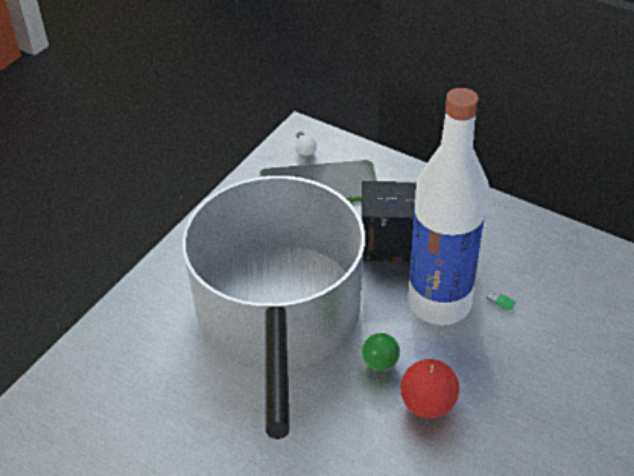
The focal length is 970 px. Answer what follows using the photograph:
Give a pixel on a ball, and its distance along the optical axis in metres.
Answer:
[380,352], 1.056 metres

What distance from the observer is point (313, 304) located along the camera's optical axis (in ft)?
3.347

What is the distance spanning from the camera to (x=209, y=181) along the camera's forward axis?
2.211m

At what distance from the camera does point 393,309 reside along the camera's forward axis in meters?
1.148

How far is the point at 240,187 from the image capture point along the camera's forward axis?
1.141 meters

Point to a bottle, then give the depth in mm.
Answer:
[449, 219], 1008 mm

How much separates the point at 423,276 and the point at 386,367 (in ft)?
0.361

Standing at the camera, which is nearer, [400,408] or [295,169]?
[400,408]

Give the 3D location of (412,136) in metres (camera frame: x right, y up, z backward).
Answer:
(0.168, 0.179, -1.706)

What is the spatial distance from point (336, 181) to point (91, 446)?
477 mm

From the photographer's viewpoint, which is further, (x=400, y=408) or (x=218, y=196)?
(x=218, y=196)

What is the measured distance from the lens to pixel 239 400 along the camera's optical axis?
1062 mm

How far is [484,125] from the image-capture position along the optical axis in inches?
63.00

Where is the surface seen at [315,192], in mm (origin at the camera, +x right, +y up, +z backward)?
(-2, 53, -1143)

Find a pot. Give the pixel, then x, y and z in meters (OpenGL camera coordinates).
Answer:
[275, 263], at (-0.050, -0.032, -1.198)

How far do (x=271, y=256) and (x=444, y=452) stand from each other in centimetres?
34.0

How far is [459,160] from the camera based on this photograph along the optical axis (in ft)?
3.206

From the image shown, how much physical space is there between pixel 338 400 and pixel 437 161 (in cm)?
28.2

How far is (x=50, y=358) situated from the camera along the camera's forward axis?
110.8 centimetres
